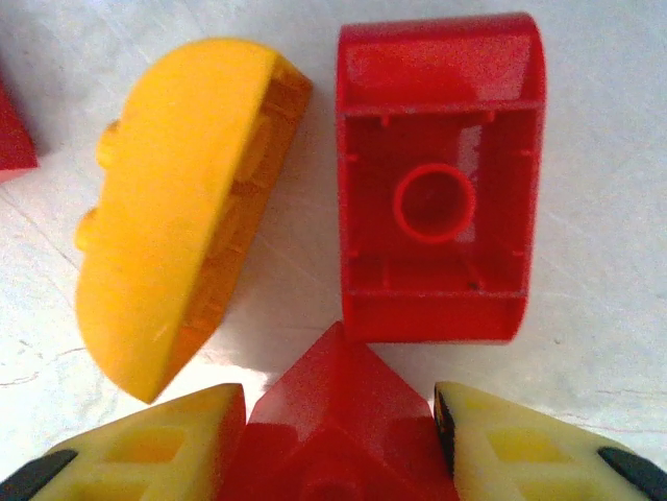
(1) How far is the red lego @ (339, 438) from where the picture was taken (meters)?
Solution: 0.060 meters
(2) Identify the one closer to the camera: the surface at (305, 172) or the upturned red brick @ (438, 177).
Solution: the upturned red brick @ (438, 177)
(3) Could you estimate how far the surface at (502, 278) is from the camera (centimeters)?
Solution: 7.1 centimeters
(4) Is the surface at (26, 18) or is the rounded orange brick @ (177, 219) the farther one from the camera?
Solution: the surface at (26, 18)
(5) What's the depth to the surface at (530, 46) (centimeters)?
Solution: 6.2 centimeters
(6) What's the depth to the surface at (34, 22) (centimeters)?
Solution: 8.8 centimeters
